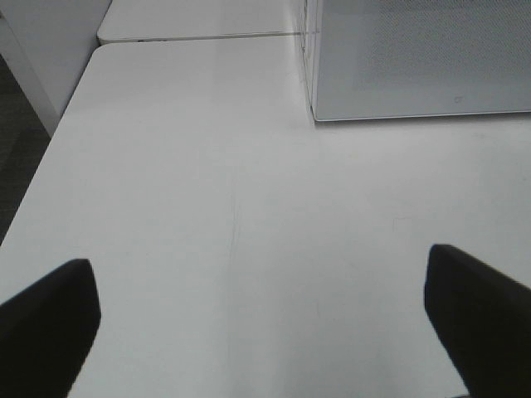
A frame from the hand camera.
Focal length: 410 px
* **the microwave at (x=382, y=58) offset above or below gripper aim (wrist camera):** up by 36 mm
* **the microwave lateral position vs fingertips:** right by 144 mm
